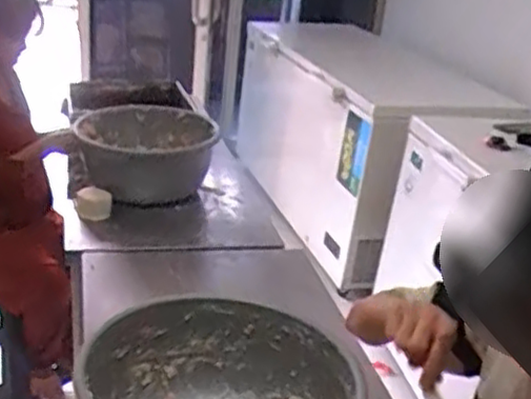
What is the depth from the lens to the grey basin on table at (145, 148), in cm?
191.3
